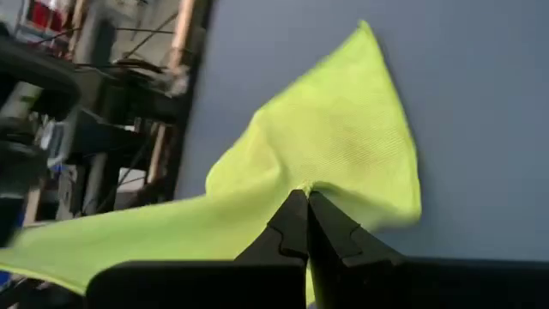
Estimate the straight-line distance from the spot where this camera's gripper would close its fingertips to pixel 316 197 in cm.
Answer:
1.5

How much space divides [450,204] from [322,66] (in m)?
0.183

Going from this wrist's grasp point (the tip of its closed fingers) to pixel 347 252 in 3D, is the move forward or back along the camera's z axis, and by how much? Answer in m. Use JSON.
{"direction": "back", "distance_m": 0.049}

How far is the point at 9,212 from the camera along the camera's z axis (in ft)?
0.682

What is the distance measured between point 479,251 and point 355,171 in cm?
10.1

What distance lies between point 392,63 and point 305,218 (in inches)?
8.40

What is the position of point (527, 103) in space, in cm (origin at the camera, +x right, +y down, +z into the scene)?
(15.3, -3.2, 16.7)

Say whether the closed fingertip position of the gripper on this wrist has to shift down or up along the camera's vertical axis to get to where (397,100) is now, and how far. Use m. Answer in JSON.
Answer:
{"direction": "up", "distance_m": 0.064}

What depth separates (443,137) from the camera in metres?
0.200

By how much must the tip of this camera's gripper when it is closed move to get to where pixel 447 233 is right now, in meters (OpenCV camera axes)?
(0.106, 0.034, 0.078)

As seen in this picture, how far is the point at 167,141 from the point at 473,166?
0.479 metres

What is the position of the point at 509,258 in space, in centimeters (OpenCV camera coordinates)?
(13.6, 6.0, 16.0)

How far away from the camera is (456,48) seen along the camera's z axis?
8.05 inches

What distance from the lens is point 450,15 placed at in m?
0.212

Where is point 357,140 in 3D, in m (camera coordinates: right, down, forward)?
(0.072, -0.014, 0.246)

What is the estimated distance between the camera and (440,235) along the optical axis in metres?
0.190

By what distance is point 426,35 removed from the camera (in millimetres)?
224

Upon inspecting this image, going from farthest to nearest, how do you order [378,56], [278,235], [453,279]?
[378,56], [278,235], [453,279]

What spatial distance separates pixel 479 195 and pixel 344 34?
0.199 meters

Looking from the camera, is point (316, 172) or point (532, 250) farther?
point (316, 172)

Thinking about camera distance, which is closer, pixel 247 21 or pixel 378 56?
pixel 378 56

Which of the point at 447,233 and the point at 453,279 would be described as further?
the point at 447,233

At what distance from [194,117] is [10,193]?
360mm

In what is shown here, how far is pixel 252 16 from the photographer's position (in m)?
0.451

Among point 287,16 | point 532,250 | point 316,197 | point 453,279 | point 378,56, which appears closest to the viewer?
point 453,279

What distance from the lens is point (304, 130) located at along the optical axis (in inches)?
11.40

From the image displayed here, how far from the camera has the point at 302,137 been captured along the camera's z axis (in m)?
0.289
